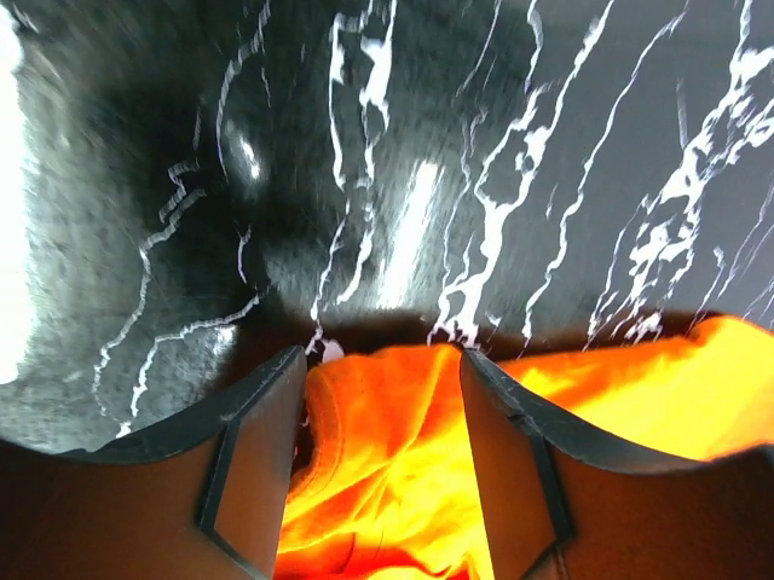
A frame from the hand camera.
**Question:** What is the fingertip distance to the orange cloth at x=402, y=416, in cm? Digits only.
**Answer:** 2.4

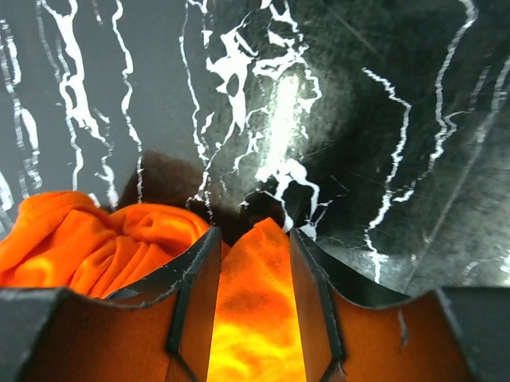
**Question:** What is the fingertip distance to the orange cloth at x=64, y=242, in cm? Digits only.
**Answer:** 9.1

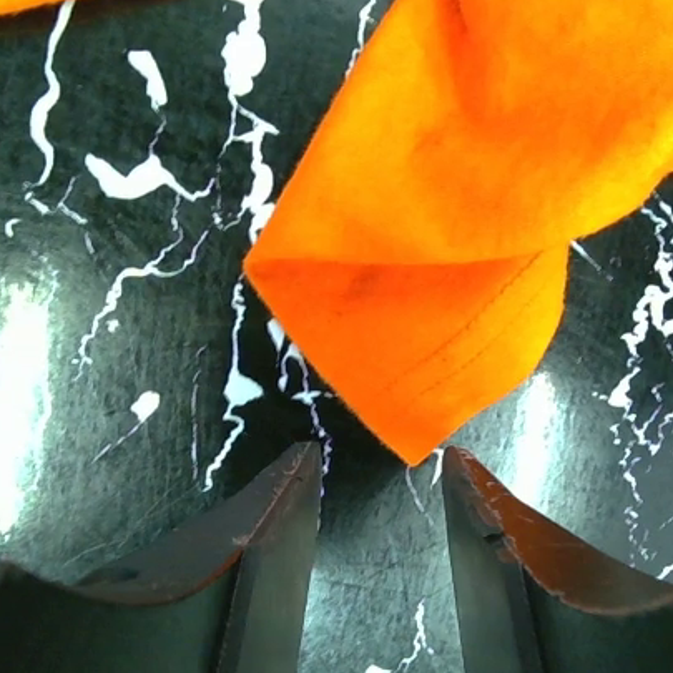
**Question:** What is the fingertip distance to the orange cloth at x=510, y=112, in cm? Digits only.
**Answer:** 8.0

